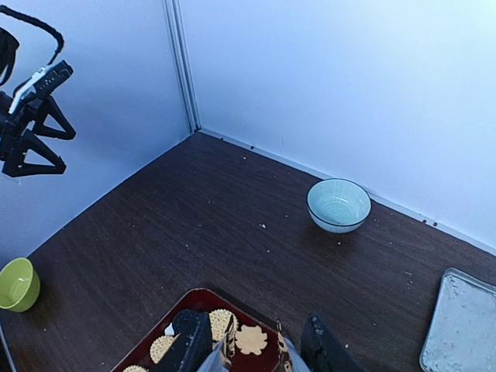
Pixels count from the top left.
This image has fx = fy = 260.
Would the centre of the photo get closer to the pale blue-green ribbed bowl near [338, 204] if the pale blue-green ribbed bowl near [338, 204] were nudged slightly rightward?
no
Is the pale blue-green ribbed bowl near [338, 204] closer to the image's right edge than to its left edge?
yes
